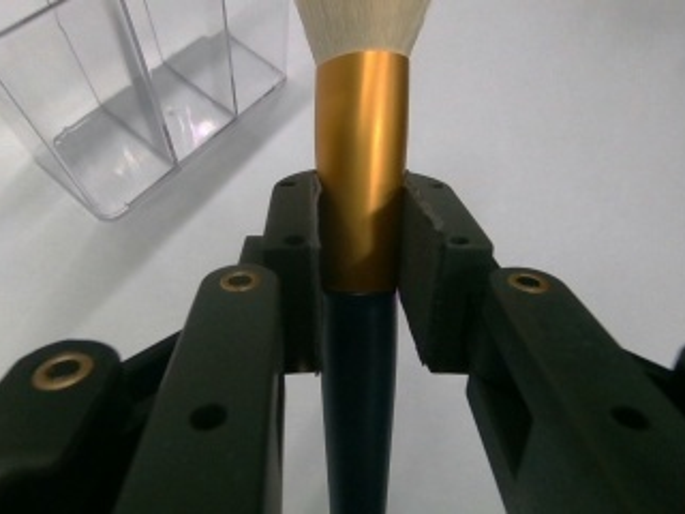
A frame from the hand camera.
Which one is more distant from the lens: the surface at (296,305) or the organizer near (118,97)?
organizer near (118,97)
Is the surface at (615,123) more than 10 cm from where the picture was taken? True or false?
true
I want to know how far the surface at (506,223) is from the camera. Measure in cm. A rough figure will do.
24
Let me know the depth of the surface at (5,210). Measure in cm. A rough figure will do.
21
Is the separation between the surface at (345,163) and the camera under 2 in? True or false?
false
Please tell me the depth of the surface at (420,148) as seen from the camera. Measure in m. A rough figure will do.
0.25
